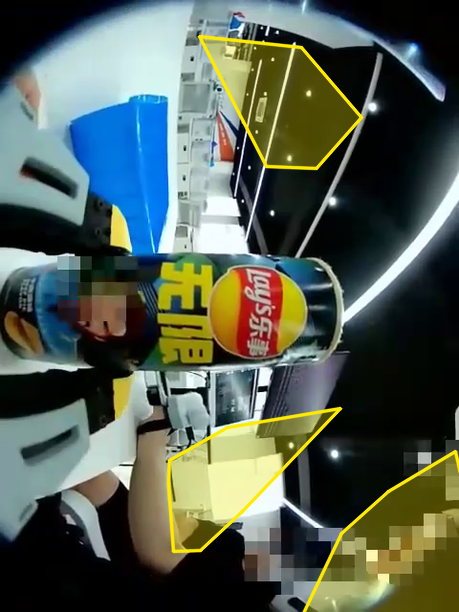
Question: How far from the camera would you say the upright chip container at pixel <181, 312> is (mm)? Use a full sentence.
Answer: From where the picture was taken, the upright chip container at pixel <181, 312> is about 73mm away.

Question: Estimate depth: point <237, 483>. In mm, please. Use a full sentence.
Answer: Relative to the camera, point <237, 483> sits at a depth of 3394mm.

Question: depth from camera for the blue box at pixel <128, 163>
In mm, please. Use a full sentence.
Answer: Along the camera's viewing axis, the blue box at pixel <128, 163> is 133mm out.

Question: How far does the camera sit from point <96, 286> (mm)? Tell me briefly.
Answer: Point <96, 286> sits 69mm from the camera.

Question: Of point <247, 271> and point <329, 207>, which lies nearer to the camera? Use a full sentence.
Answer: In the comparison between point <247, 271> and point <329, 207>, the closer to the camera is point <247, 271>.

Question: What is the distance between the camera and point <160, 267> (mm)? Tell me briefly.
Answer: The estimated depth of point <160, 267> from the camera is 77mm.

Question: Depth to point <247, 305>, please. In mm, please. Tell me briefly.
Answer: The distance from the camera to point <247, 305> is 78mm.

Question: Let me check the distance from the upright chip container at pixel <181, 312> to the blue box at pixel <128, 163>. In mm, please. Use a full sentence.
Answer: Measured point to point, the upright chip container at pixel <181, 312> and the blue box at pixel <128, 163> are 169mm apart.

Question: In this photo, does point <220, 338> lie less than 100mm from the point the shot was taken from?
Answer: yes

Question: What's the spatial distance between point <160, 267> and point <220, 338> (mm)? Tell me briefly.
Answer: The distance separating point <160, 267> and point <220, 338> is roughly 37mm.

